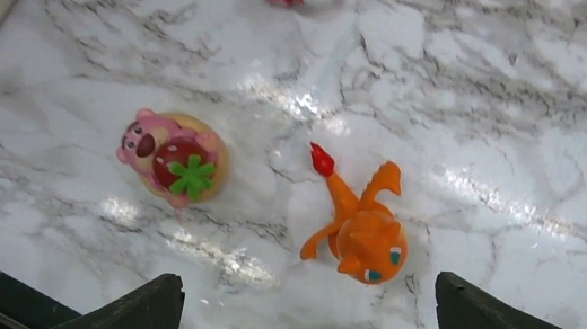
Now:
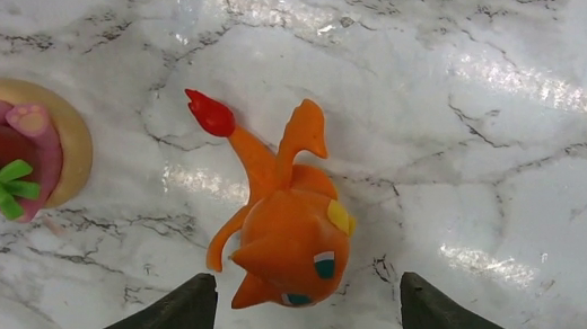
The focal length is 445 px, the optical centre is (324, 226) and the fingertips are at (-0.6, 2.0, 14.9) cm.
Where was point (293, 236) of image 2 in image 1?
[382, 232]
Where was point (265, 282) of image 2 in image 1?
[359, 260]
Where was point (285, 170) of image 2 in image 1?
[368, 201]
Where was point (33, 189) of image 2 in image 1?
[209, 184]
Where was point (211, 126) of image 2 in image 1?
[323, 167]
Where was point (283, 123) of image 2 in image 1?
[370, 173]
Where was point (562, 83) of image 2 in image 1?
[538, 179]
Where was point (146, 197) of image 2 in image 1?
[256, 208]
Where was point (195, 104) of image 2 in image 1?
[315, 151]
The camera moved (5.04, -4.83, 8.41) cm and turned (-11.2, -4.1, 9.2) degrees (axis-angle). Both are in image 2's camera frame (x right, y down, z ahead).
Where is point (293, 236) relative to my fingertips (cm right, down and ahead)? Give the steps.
In image 1: (382, 232)
Lens distortion: small
With the camera's turn undone = (382, 232) rotated by (11.2, 4.1, -9.2) degrees = (409, 132)
Disparity in x = 409 - 293 = 116 px
Pixels from centre = 409 - 324 = 85 px
Depth = (focal length × move right - pixels from centre × move ahead) / disparity = (445 × 5.04 - 85 × 8.41) / 116 = (2242.8 - 714.85) / 116 = 1527.95 / 116 = 13.2 cm
Right of the camera = (x - centre x) × depth / focal length = (293 - 324) × 13.2 / 445 = -0.9 cm
Down from the camera = (y - centre y) × depth / focal length = (236 - 226) × 13.2 / 445 = 0.3 cm
Offset = (right, down, depth) - fingertips = (-0.9, 0.3, 13.2) - (-0.6, 2.0, 14.9) = (-0.3, -1.7, -1.7) cm
Between the fingers? no
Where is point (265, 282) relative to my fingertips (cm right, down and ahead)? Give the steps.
In image 1: (359, 260)
Lens distortion: small
With the camera's turn undone = (359, 260) rotated by (11.2, 4.1, -9.2) degrees = (390, 164)
Disparity in x = 390 - 265 = 125 px
Pixels from centre = 390 - 324 = 66 px
Depth = (focal length × move right - pixels from centre × move ahead) / disparity = (445 × 5.04 - 66 × 8.41) / 125 = (2242.8 - 555.06) / 125 = 1687.74 / 125 = 13.5 cm
Right of the camera = (x - centre x) × depth / focal length = (265 - 324) × 13.5 / 445 = -1.8 cm
Down from the camera = (y - centre y) × depth / focal length = (282 - 226) × 13.5 / 445 = 1.7 cm
Offset = (right, down, depth) - fingertips = (-1.8, 1.7, 13.5) - (-0.6, 2.0, 14.9) = (-1.2, -0.3, -1.4) cm
Between the fingers? maybe
